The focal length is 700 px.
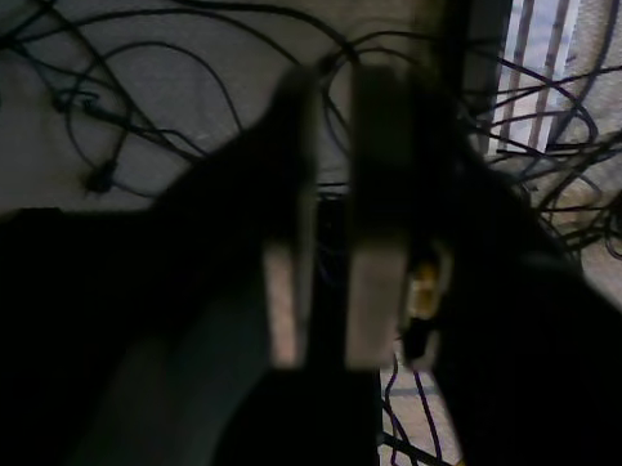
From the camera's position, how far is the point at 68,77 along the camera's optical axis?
0.700 m

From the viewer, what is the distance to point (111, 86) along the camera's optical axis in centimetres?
70.3

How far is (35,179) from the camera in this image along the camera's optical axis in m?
0.799

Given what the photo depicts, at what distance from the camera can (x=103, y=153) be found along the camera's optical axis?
76.9 cm

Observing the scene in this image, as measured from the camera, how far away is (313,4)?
621 mm

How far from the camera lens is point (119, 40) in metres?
0.663

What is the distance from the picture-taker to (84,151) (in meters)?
0.767

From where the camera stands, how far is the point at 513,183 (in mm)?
775

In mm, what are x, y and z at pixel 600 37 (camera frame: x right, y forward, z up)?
(286, 661, 192)

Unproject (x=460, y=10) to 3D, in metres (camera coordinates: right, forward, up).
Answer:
(0.135, 0.611, 0.201)

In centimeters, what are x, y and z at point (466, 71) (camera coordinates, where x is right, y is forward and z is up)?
(14.8, 64.7, 15.4)

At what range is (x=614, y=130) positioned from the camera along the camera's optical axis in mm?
743

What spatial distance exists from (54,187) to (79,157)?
59 mm
